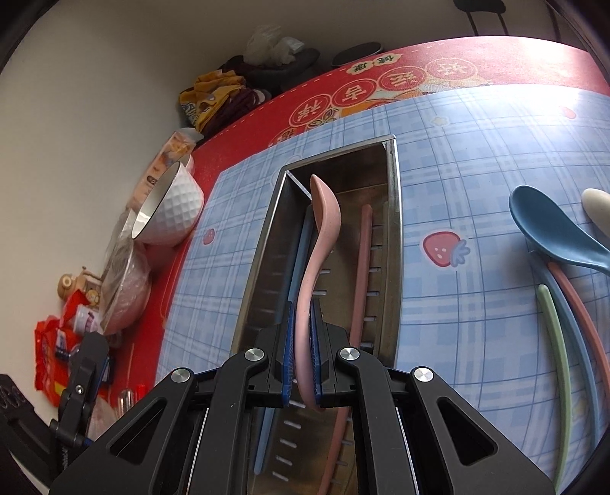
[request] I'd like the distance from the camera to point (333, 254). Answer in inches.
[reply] Around 6.6 inches.
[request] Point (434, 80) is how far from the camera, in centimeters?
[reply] Close to 18.6 centimeters.
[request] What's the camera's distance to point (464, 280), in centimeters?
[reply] Around 10.9 centimeters.
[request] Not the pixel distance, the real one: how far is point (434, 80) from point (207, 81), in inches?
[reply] ~31.9 inches
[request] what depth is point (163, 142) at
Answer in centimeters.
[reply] About 66.0 centimeters.
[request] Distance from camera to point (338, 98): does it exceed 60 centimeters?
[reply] No.
